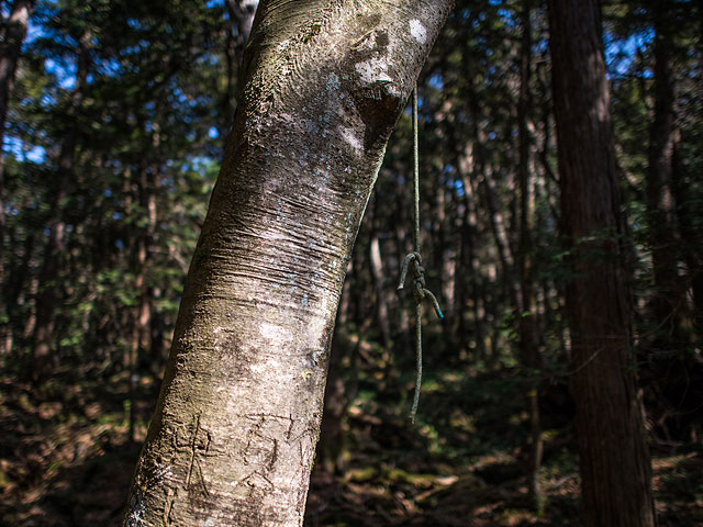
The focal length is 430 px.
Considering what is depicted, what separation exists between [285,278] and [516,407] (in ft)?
26.4

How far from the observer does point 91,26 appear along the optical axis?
6.04 metres

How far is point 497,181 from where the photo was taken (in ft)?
38.9

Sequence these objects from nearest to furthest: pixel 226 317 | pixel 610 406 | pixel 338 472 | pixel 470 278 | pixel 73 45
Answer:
pixel 226 317
pixel 610 406
pixel 338 472
pixel 73 45
pixel 470 278

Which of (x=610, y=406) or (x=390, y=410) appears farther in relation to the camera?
(x=390, y=410)

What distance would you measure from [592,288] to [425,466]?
185 inches

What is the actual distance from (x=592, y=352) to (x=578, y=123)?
6.23 ft

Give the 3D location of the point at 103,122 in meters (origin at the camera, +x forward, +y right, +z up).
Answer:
(7.61, -4.37, 2.49)

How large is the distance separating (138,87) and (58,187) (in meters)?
4.35

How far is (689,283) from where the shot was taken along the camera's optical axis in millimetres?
2625

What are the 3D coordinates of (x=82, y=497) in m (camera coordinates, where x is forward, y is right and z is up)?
(5.54, -3.45, -3.01)

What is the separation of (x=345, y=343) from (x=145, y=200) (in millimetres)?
4991

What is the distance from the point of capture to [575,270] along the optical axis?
3389mm

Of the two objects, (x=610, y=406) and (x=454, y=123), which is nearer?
(x=610, y=406)

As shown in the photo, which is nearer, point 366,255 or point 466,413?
point 466,413

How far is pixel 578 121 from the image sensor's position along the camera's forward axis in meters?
3.64

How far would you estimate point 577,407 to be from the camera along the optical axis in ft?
11.1

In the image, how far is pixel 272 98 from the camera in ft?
3.39

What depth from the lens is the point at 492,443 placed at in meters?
7.46

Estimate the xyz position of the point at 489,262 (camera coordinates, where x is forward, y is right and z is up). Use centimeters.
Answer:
(1366, 437, 2)

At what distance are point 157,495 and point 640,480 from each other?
339 cm

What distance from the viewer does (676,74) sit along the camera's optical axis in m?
5.52

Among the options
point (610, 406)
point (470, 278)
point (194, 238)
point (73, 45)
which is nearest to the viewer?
point (610, 406)
